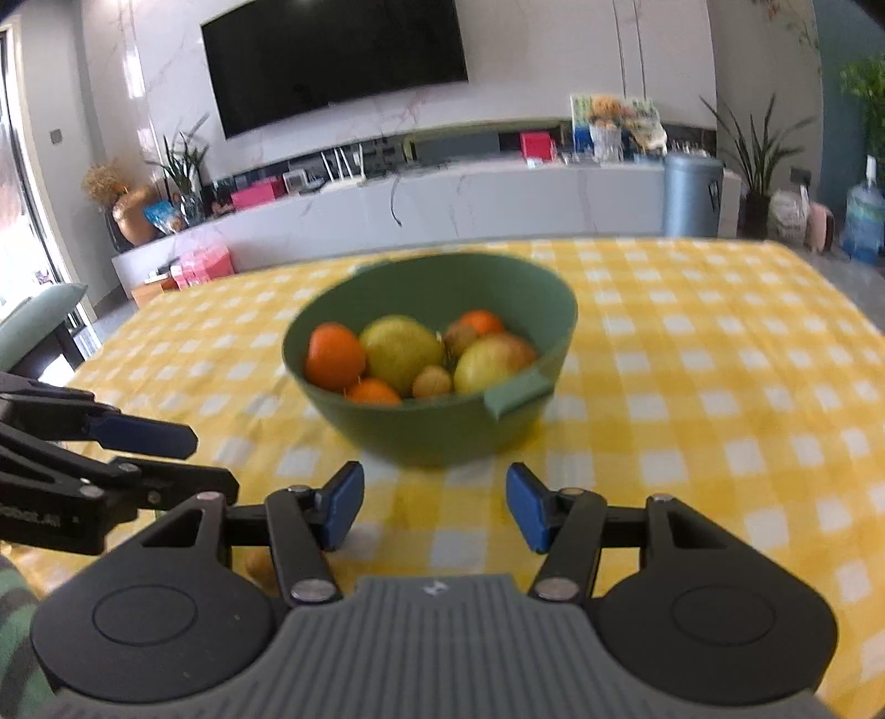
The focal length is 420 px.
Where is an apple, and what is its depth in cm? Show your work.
Position in the image: (493, 358)
Edge pixels: (453, 376), (528, 343)
Span in pixels = sqrt((528 - 453)^2 + (376 - 343)^2) = 82 px
Real span: about 5.2 cm
Depth = focal length * real span / span in pixels = 420 * 5.2 / 82 = 26.6 cm
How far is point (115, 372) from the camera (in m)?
0.453
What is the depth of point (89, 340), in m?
1.797
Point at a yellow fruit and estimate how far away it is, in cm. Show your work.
Position in the image: (397, 345)
Edge pixels: (371, 376), (423, 326)
Span in pixels = sqrt((423 - 371)^2 + (376 - 326)^2) = 72 px
Real span: about 5.0 cm
Depth = focal length * real span / span in pixels = 420 * 5.0 / 72 = 29.2 cm
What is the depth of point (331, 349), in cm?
25.3
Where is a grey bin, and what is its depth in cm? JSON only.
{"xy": [692, 178], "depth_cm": 115.9}
